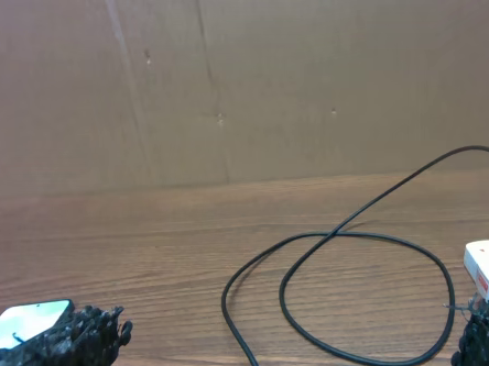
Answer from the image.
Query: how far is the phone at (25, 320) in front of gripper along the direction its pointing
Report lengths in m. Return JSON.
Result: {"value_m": 0.206}
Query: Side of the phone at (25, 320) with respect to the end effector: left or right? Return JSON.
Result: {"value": "left"}
